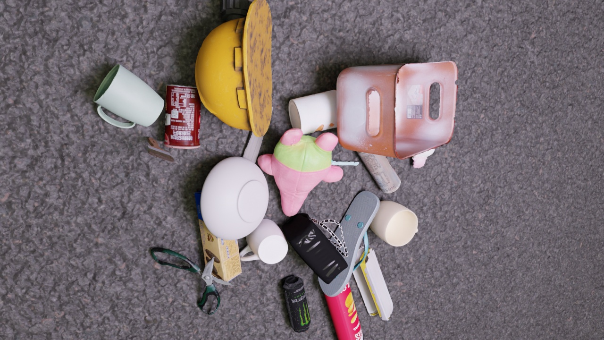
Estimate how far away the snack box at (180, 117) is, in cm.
85.7
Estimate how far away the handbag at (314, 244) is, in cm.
99.6
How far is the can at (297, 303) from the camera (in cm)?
105.8
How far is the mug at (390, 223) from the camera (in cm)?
107.2
